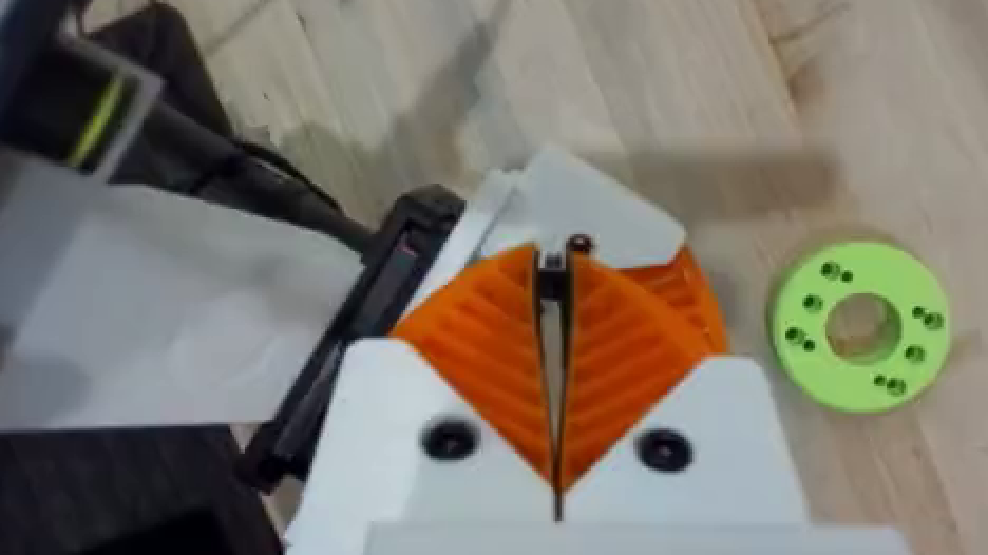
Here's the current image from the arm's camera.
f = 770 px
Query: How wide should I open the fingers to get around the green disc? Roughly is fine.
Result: 0.09 metres
